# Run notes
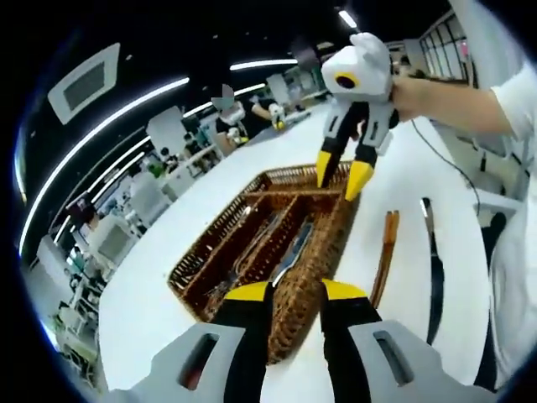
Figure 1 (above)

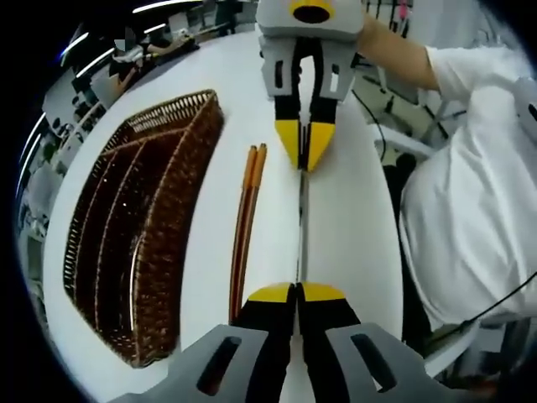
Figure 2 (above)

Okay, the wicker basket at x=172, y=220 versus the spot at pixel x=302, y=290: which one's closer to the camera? spot at pixel x=302, y=290
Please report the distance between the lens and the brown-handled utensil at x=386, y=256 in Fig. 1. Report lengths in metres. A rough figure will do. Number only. 0.19
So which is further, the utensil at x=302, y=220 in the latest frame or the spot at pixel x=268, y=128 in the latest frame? spot at pixel x=268, y=128 in the latest frame
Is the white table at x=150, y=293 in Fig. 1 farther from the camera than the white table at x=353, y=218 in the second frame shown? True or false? true
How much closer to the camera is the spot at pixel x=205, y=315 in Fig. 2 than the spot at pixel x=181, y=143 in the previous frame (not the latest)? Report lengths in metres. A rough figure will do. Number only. 3.10
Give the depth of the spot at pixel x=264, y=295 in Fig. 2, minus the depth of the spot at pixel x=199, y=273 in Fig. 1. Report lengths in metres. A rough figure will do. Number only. -0.15
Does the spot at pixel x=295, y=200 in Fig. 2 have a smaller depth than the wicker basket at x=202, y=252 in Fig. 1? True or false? true
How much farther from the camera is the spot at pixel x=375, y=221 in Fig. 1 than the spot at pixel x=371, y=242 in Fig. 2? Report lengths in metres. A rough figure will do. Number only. 0.09
